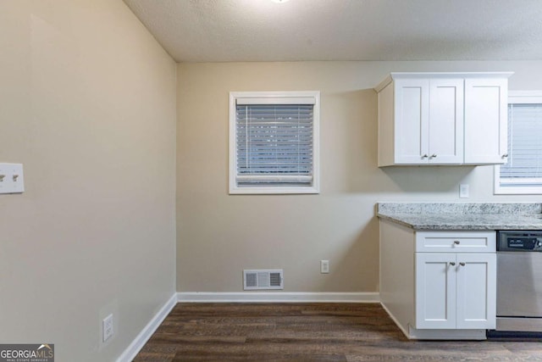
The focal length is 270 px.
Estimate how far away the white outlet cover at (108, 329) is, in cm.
157.5
